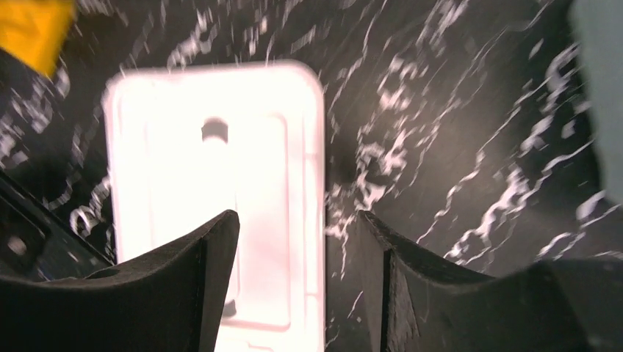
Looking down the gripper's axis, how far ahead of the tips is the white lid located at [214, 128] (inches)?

Approx. 6.0in.

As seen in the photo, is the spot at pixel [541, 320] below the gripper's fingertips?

Yes.

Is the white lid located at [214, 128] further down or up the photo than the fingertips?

The white lid located at [214, 128] is further up in the photo.

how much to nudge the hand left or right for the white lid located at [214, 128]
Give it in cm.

8.4cm left, more or less.

